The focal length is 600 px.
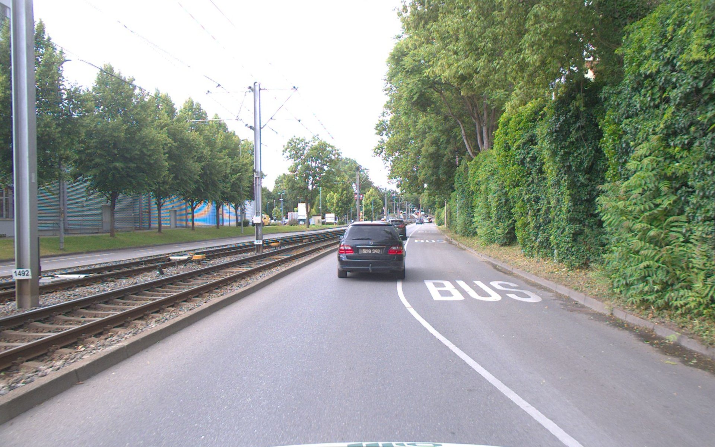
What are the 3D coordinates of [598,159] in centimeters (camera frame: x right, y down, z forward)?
(554, -136, 1412)

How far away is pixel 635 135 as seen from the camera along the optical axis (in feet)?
32.4

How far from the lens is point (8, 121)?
1324 inches

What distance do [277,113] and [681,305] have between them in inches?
858

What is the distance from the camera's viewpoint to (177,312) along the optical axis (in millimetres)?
9235

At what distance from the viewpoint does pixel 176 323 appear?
26.3ft

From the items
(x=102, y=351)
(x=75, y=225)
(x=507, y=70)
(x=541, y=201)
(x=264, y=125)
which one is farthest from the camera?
(x=75, y=225)

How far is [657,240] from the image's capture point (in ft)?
29.1

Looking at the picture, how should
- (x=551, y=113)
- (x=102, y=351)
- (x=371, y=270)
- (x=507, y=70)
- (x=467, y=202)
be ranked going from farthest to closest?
(x=467, y=202)
(x=551, y=113)
(x=371, y=270)
(x=507, y=70)
(x=102, y=351)

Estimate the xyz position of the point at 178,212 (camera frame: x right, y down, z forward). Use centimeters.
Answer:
(-2434, -86, 7911)

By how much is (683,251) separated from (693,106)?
6.23 ft

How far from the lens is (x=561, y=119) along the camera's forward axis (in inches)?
607

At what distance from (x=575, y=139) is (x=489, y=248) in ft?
41.6

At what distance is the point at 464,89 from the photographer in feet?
39.6

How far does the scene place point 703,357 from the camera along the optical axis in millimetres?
6764

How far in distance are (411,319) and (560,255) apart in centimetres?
817

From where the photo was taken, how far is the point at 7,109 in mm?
33253

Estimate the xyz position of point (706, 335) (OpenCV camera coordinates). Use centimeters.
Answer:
(410, 132, 717)

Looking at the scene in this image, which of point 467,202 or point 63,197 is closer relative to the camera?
point 467,202

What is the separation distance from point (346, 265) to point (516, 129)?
7.82m

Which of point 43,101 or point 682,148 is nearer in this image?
point 682,148

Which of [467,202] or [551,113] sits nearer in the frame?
[551,113]

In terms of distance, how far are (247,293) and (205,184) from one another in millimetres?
54663
